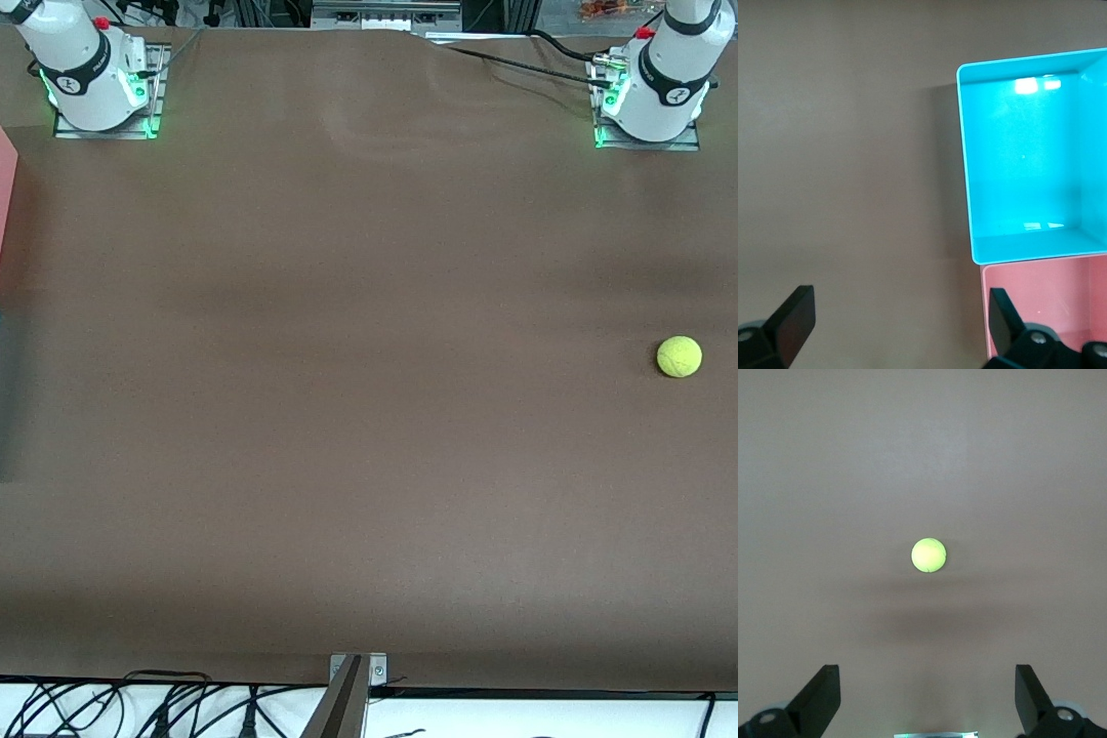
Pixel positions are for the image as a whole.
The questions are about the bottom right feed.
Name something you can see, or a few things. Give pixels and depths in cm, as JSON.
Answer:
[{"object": "tennis ball", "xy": [928, 554], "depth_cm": 56.2}]

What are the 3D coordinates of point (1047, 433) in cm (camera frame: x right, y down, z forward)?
(23.8, -22.8, 54.8)

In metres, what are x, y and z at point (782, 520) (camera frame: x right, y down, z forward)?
(-0.275, -0.065, 0.615)

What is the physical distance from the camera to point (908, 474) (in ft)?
1.907

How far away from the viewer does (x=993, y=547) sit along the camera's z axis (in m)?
0.594

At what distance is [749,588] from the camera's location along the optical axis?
644mm

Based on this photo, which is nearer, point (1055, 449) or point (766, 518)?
point (1055, 449)

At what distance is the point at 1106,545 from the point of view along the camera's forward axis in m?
0.576

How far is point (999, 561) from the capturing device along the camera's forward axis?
0.598 meters

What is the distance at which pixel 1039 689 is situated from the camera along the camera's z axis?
11.7 cm

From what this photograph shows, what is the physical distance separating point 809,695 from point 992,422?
0.555 m

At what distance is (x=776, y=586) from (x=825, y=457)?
0.922ft

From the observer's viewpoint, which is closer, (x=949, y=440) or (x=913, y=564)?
(x=949, y=440)

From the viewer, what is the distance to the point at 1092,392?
53.0 centimetres

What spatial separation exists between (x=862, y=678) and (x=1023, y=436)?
23.72 inches

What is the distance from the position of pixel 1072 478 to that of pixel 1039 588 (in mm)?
229

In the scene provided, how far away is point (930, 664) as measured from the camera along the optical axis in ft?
2.122

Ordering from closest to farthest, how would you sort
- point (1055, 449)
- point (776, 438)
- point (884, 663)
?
point (1055, 449) < point (776, 438) < point (884, 663)
